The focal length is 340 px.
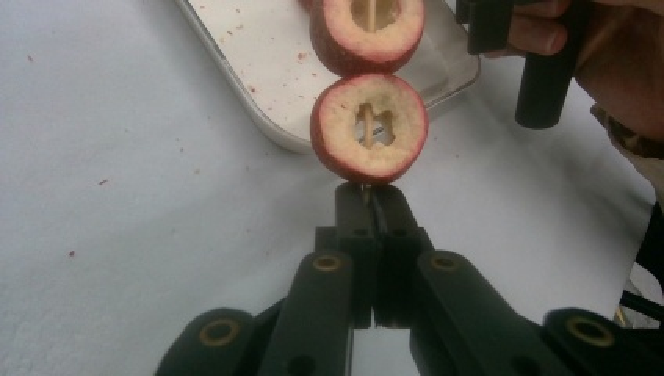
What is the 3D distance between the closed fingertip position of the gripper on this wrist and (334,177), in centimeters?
3.4

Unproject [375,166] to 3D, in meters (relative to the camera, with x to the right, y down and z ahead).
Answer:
(0.012, -0.006, 0.092)

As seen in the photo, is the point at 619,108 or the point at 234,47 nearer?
the point at 234,47

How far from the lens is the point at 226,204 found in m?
0.12

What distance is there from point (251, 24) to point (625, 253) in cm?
27.6

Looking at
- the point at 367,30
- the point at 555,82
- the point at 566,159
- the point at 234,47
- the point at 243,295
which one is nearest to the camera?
the point at 367,30

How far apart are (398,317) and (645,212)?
0.30 m

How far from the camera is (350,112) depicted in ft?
0.29

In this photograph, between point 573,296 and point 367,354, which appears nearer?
point 367,354

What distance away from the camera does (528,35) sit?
17.0cm

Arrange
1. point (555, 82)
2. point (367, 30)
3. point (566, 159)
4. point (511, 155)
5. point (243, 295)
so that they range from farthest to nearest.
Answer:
point (566, 159)
point (511, 155)
point (555, 82)
point (243, 295)
point (367, 30)

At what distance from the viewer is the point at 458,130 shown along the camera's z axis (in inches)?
7.61

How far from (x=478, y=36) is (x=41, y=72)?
155 millimetres

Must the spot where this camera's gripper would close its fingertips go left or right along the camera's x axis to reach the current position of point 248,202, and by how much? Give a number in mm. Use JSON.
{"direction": "left", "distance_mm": 40}

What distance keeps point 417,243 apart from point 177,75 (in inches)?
4.27

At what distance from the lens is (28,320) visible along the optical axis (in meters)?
0.09

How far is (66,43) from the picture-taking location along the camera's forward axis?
115 millimetres

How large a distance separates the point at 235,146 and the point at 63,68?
6.0 centimetres

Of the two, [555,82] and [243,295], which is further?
[555,82]

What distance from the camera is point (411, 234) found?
78 millimetres

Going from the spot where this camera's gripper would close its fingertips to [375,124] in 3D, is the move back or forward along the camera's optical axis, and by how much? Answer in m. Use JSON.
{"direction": "back", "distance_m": 0.018}

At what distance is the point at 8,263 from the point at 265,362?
0.09 meters

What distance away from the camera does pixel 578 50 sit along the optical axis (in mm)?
176

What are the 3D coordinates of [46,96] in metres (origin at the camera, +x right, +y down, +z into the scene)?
(-0.090, -0.029, 0.106)

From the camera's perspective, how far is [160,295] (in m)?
0.10

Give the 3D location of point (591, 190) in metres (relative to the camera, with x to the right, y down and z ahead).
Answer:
(0.184, 0.001, 0.239)

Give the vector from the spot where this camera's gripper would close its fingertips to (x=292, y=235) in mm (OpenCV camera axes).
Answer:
(-24, 10, 13)
